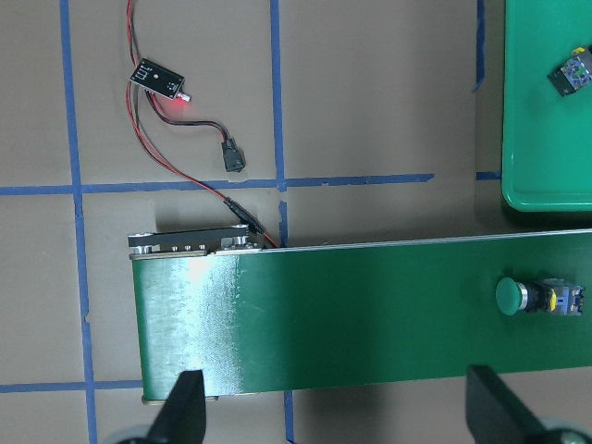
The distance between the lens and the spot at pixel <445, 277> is 45.4 cm.
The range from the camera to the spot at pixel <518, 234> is 45.8 cm.
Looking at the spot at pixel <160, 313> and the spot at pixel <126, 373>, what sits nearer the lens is the spot at pixel <160, 313>.
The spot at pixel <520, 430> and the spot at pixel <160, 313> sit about 39.0 cm from each other.
